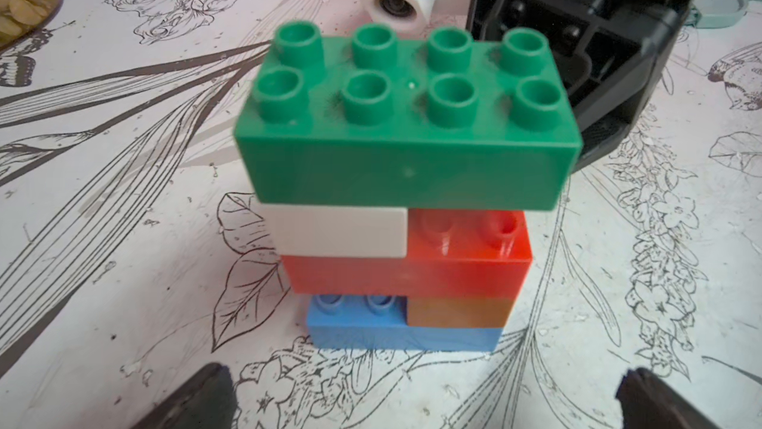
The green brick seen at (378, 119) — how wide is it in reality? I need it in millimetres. 34 millimetres
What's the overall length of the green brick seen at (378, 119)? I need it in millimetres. 62 millimetres
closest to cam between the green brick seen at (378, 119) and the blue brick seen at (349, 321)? the green brick
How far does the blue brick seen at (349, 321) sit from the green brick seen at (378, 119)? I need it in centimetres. 7.6 centimetres
